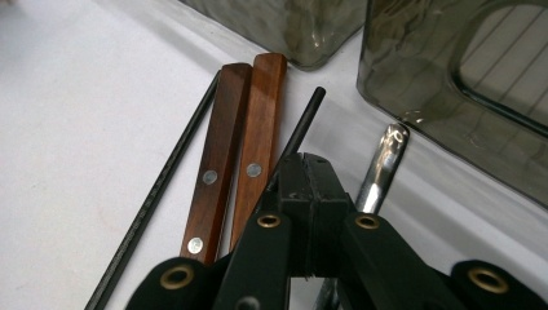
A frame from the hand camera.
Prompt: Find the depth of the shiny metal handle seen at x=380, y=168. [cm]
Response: 11.0 centimeters

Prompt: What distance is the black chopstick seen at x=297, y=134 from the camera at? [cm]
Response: 12.1 centimeters

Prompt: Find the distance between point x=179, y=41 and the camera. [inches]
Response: 6.6 inches

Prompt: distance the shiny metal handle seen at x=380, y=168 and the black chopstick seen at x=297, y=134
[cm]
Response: 3.6 centimeters

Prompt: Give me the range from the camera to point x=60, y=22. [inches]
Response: 8.1 inches

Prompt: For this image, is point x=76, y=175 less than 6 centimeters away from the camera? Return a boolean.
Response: false

